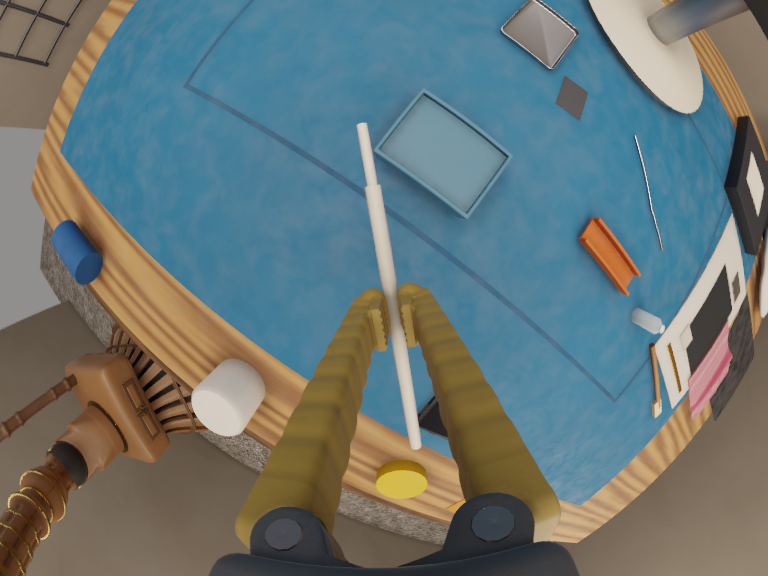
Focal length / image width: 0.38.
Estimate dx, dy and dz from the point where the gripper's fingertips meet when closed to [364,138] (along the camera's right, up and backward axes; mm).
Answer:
(-22, 131, 36)

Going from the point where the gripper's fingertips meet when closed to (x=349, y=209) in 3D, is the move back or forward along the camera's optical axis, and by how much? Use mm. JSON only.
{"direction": "forward", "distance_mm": 136}

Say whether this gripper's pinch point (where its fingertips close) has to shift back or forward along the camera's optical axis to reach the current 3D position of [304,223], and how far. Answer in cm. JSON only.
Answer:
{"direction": "forward", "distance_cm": 14.3}

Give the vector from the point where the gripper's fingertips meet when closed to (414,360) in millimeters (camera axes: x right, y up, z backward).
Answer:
(38, -89, -188)

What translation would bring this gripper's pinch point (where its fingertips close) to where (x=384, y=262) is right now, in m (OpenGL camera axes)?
(-0.007, 0.039, 0.012)

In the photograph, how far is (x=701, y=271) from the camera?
36.1cm

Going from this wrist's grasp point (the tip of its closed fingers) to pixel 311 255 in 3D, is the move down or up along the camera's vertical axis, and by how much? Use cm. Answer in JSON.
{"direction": "up", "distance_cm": 6.4}

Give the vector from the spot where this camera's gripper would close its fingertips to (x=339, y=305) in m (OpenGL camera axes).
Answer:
(-0.070, -0.005, -0.170)

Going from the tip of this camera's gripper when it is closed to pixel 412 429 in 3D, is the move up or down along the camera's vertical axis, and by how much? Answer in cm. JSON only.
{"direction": "down", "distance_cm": 12.2}

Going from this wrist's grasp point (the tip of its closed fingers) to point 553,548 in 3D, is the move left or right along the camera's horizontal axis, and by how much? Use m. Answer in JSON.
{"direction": "right", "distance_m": 0.020}

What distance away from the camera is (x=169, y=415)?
2.479 ft

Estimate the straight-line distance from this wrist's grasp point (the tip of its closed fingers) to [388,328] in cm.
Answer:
1.4

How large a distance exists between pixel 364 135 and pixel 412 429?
26.8 cm

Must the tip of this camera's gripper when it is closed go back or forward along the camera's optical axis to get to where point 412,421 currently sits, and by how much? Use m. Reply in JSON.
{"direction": "forward", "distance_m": 0.030}

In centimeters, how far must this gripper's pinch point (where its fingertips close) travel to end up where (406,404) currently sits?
9.5

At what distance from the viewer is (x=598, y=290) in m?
0.384

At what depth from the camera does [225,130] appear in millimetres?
342

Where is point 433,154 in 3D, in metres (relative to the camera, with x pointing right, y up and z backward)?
(0.056, 0.152, -0.304)
